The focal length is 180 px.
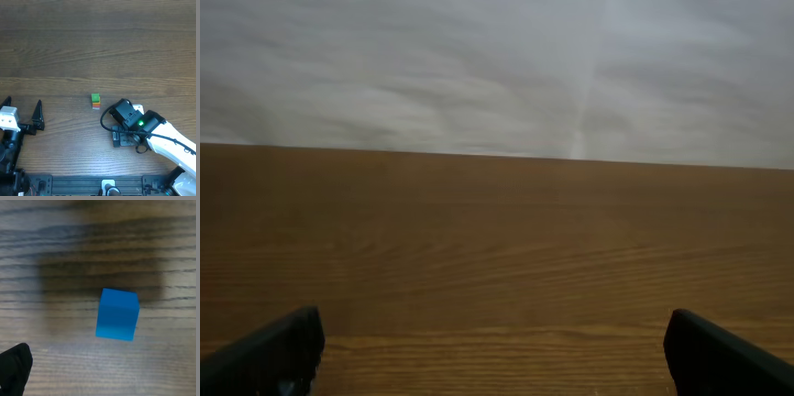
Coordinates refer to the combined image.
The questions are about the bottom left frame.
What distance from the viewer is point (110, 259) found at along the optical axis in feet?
0.404

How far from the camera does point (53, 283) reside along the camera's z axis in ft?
0.442

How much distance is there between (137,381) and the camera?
0.165 meters

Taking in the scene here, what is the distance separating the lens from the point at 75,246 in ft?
0.402

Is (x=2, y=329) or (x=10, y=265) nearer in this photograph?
(x=10, y=265)

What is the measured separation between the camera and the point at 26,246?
12.6cm

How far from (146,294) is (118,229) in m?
0.051

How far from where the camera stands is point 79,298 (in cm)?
13.7

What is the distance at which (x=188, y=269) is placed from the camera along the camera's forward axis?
0.394ft

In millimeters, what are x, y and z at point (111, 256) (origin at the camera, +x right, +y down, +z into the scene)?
(10, -29, 122)

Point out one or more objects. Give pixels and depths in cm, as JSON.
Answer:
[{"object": "blue cube", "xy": [117, 315], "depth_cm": 11.0}]

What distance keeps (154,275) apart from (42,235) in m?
0.081

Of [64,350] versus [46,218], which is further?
[64,350]

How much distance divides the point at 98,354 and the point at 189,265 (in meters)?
0.103

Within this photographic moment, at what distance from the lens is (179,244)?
0.375 feet

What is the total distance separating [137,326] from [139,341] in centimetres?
1.5

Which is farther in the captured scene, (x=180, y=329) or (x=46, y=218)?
(x=180, y=329)

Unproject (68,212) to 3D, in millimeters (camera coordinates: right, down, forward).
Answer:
(-18, -54, 115)
